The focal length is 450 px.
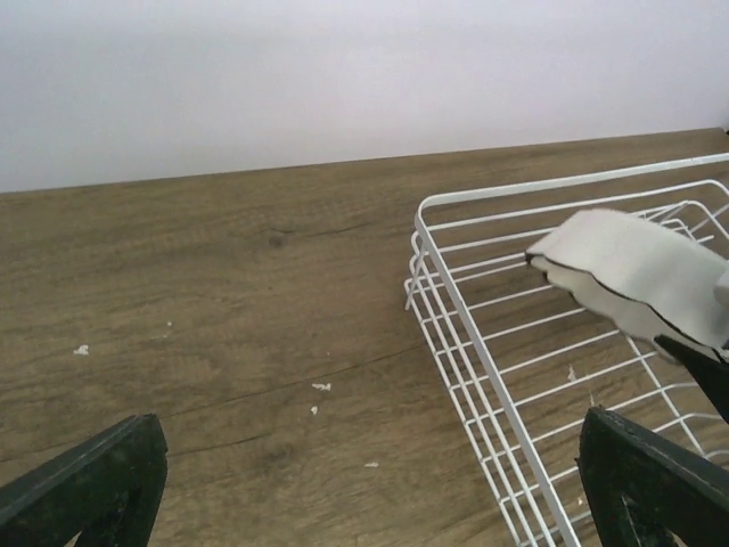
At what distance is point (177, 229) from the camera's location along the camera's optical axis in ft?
1.331

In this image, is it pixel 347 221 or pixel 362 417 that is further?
pixel 347 221

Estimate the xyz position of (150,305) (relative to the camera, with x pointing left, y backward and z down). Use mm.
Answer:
(179, -365, 23)

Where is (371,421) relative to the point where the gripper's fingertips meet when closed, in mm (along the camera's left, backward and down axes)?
(-2, -260, 80)

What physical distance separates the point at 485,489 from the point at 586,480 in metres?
0.285

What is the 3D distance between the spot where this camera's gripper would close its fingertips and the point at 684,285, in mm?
222

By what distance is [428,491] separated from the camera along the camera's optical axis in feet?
1.104

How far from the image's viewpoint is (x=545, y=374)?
1.342 ft

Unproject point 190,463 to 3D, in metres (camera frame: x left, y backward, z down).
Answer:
(0.126, -0.313, 0.131)

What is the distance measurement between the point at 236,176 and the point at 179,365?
20.3 cm

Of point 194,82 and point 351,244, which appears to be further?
point 351,244

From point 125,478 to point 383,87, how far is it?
409 mm

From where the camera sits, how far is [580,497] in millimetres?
358

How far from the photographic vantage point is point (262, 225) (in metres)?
0.429

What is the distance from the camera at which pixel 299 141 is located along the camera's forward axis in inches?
17.71

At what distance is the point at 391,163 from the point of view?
1.667 feet

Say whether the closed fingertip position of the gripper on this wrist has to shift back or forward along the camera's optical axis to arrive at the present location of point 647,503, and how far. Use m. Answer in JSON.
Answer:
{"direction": "back", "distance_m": 0.023}

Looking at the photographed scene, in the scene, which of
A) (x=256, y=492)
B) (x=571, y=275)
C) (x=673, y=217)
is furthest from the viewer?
(x=673, y=217)

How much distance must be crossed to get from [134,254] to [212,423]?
16.4 centimetres

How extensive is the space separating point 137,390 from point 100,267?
0.115 metres

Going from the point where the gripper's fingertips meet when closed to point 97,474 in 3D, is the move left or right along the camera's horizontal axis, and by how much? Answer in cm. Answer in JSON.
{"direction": "left", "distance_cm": 4.5}

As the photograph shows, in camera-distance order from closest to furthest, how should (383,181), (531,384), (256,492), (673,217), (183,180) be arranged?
(256,492) → (531,384) → (183,180) → (383,181) → (673,217)

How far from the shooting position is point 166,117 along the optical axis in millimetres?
377

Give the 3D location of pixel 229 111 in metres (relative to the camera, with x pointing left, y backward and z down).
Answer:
(0.123, -0.391, -0.146)

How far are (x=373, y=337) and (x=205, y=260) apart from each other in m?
0.164

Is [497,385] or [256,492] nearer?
[497,385]

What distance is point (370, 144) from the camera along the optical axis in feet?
1.596
